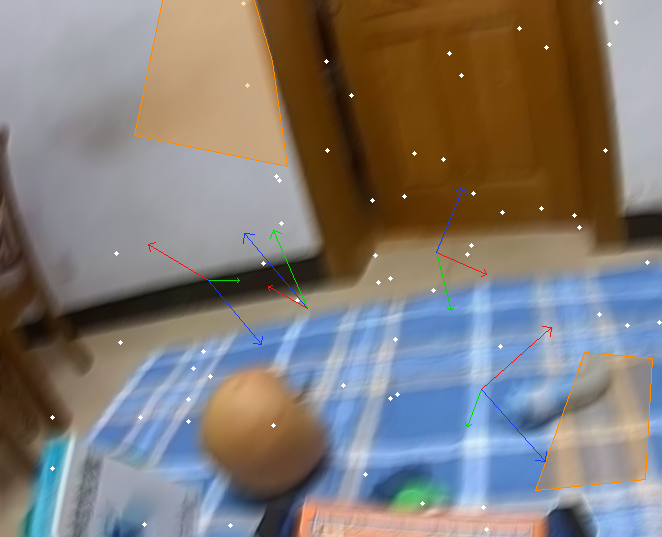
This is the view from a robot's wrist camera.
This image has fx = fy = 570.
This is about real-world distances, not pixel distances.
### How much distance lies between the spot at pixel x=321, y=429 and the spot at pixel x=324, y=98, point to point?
Roughly 1.7 m.

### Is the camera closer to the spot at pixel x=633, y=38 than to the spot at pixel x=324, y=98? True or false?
True.

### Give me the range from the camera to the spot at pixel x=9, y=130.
Roughly 2.0 m.

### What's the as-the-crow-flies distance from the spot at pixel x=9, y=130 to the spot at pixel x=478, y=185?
Roughly 1.8 m.

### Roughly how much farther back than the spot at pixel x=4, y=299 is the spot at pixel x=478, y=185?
Roughly 0.5 m.

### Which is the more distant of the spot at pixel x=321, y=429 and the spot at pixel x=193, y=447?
The spot at pixel x=193, y=447.

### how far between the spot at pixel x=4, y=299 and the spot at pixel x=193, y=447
Roughly 1.4 m.

